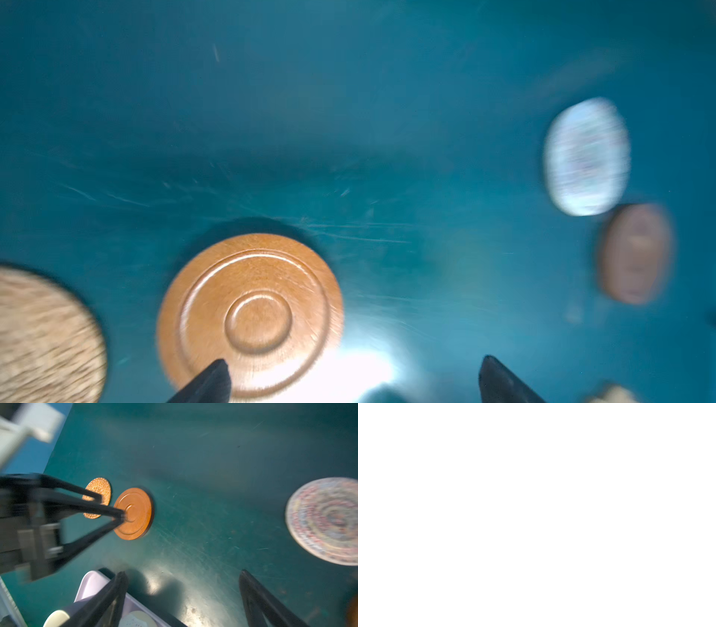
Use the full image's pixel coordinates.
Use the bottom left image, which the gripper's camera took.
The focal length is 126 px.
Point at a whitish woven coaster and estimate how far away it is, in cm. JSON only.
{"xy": [325, 521], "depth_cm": 17.0}
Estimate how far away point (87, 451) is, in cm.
40.5
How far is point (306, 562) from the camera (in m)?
0.17
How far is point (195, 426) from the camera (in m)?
0.28
